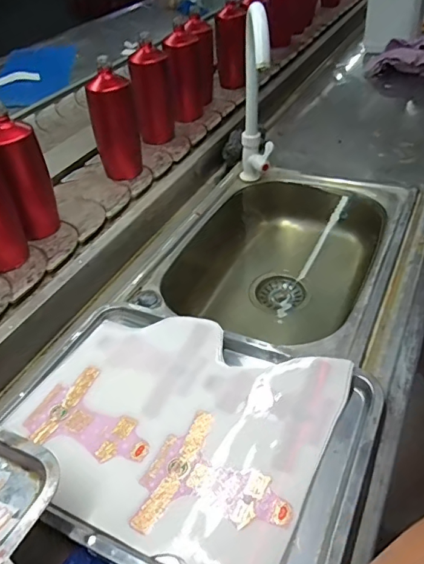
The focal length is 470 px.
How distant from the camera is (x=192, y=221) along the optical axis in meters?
0.833

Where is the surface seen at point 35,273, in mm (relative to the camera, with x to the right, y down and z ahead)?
(-262, -12, 693)

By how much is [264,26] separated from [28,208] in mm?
438

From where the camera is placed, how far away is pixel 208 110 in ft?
3.874

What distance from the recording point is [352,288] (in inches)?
32.78

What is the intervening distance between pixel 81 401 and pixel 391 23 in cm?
149.2

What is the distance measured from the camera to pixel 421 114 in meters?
1.240

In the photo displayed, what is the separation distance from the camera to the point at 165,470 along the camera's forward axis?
1.523ft

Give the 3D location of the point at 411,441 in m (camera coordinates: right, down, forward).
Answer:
(0.502, 0.401, 1.174)

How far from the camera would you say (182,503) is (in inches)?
17.18

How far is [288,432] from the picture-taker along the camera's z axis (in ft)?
1.589

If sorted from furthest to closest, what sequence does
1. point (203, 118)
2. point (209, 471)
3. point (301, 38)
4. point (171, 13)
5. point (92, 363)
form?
point (171, 13) → point (301, 38) → point (203, 118) → point (92, 363) → point (209, 471)

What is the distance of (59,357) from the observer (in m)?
0.599

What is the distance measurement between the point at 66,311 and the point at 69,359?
12.5 cm

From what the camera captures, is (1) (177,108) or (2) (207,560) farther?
(1) (177,108)

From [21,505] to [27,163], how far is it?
0.507 metres

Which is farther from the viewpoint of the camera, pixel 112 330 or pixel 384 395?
pixel 112 330

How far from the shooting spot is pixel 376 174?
937mm

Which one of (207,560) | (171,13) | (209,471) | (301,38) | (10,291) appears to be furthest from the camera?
(171,13)

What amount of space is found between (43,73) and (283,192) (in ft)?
3.358

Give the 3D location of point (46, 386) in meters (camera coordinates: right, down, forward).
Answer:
(-0.199, 0.126, 0.557)

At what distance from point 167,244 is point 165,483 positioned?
1.459 ft

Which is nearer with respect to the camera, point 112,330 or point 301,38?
point 112,330
